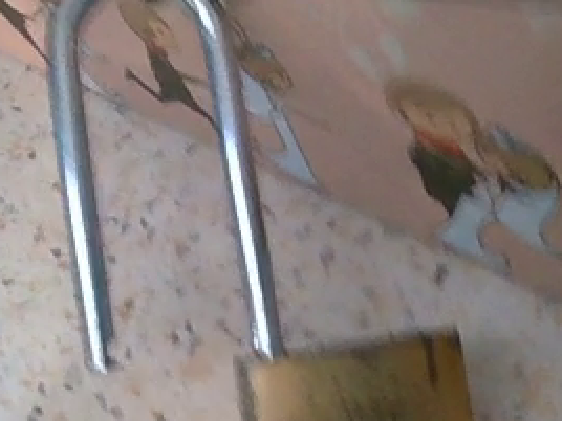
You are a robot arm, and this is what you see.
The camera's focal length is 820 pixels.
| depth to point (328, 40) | 109 millimeters |
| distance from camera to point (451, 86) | 100 millimeters |
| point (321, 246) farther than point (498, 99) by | 50 millimeters |
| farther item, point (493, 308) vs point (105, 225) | Point (105, 225) |
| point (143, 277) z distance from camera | 153 millimeters |
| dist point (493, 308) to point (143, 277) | 64 millimeters |
